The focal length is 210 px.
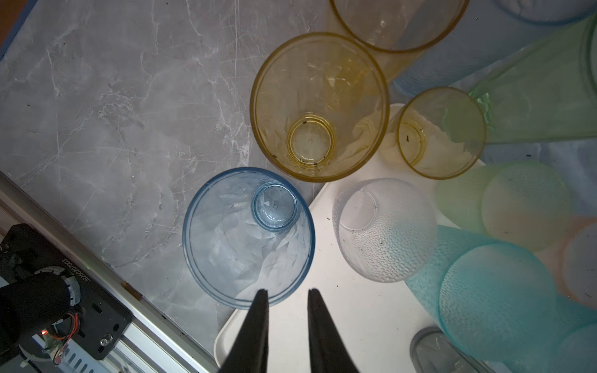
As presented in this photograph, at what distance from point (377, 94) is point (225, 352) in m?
0.329

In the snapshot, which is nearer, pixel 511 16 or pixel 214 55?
pixel 511 16

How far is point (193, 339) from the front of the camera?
0.280 m

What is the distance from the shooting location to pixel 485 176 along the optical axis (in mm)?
179

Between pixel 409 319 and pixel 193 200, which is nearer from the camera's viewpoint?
pixel 193 200

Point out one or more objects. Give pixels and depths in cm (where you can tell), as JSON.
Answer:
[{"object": "blue glass", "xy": [226, 252]}, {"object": "clear frosted glass", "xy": [387, 232]}, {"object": "yellow glass", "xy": [319, 106]}, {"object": "cream tray", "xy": [342, 310], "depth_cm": 26.5}]

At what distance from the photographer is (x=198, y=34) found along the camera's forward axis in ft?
0.881

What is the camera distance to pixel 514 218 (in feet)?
0.578

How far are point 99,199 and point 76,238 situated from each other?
0.062 m

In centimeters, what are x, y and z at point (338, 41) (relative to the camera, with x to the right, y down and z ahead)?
(2.8, -7.8, 12.5)

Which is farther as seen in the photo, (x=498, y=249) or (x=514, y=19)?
(x=498, y=249)

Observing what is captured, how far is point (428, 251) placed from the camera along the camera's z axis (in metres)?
0.161

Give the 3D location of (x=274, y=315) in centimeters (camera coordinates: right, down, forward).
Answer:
(-2.2, 16.3, 27.0)

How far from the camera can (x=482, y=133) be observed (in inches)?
6.93

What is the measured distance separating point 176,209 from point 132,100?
147 millimetres

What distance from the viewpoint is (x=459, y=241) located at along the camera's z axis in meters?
0.155

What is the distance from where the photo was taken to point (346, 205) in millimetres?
164

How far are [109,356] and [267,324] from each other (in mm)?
355
